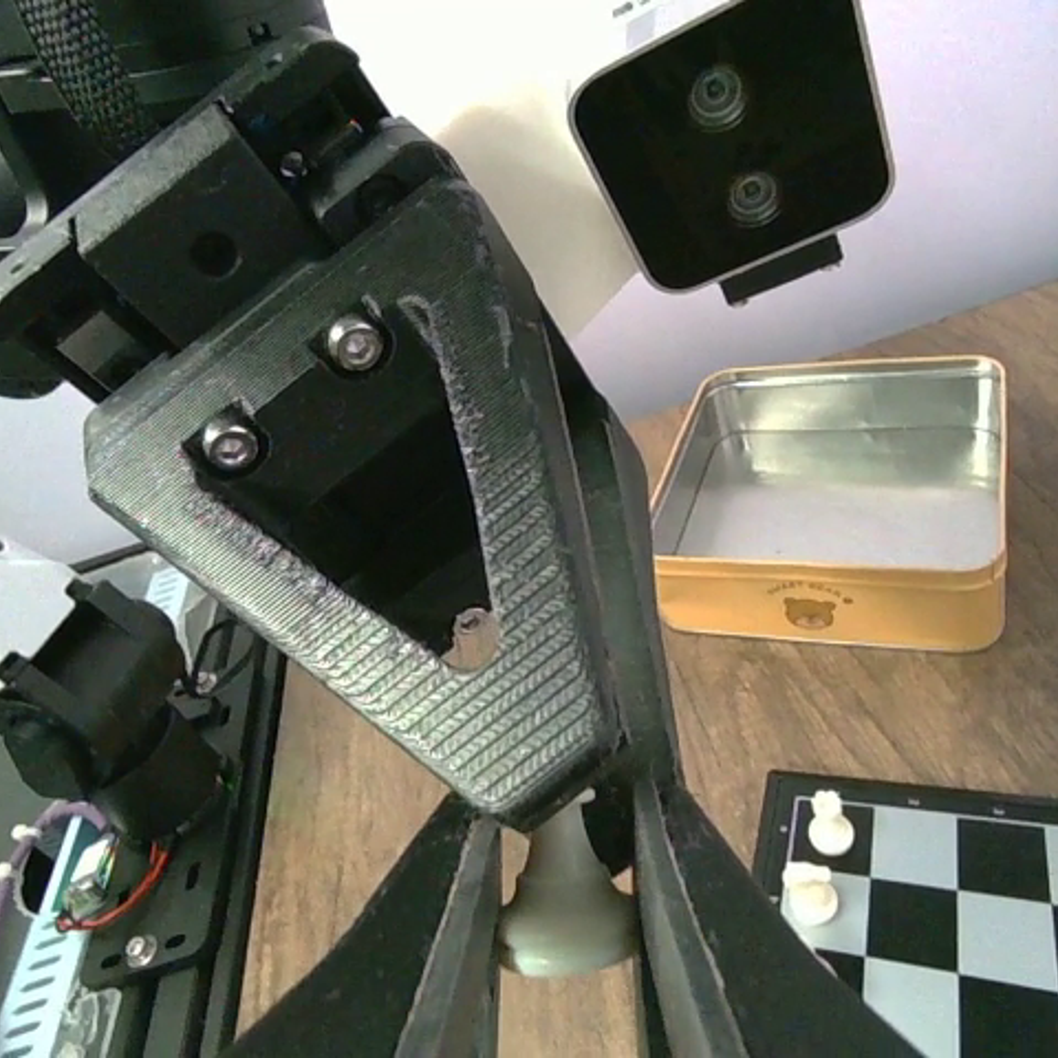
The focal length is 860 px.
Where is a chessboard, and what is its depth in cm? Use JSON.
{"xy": [1003, 924], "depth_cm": 31.3}
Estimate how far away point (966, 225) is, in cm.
68.2
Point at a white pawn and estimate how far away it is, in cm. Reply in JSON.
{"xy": [832, 832], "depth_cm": 35.4}
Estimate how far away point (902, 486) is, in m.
0.534
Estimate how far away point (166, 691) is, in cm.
43.6
